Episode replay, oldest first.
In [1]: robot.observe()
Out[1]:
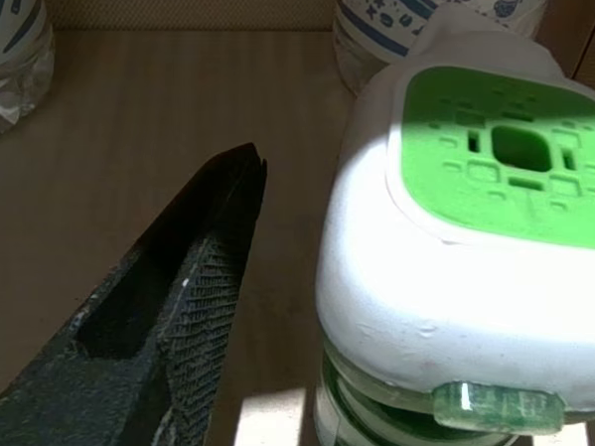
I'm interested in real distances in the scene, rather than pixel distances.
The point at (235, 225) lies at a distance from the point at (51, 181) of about 4 inches.
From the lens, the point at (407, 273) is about 3 inches away.
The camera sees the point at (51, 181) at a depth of 7 inches.
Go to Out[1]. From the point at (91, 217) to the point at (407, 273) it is 5 inches.
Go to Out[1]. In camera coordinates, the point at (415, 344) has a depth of 3 inches.
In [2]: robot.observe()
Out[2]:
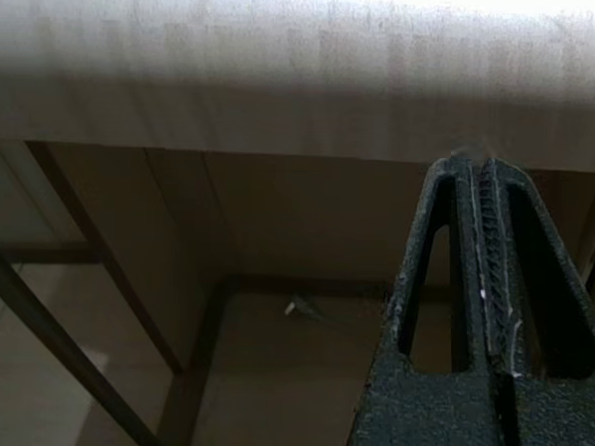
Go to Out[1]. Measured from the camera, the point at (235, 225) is 4 inches away.
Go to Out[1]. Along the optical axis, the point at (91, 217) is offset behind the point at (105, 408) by 4 inches.
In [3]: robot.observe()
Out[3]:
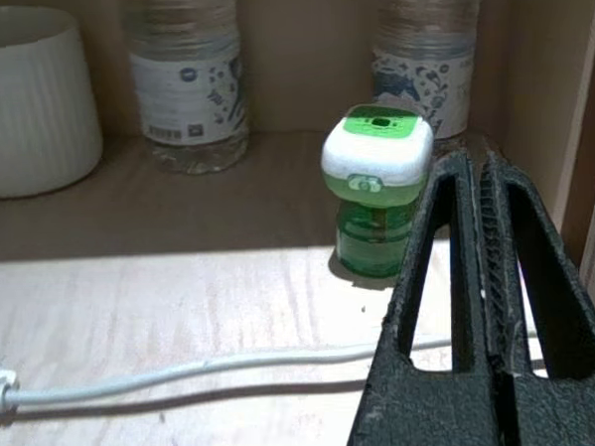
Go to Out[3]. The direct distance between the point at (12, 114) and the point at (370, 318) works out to 9 inches.
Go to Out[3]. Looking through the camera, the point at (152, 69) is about 16 inches away.
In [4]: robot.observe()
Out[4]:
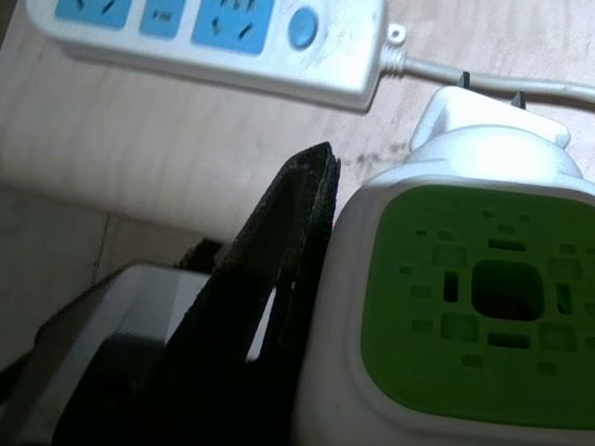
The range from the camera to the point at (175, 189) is 14 inches.
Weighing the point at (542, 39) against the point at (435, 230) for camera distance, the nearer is the point at (435, 230).
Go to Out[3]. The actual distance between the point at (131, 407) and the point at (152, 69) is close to 8 inches.
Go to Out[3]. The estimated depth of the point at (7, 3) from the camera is 17 inches.
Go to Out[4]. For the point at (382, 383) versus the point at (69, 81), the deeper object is the point at (69, 81).
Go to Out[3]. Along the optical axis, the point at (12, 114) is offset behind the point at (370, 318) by 3 inches.
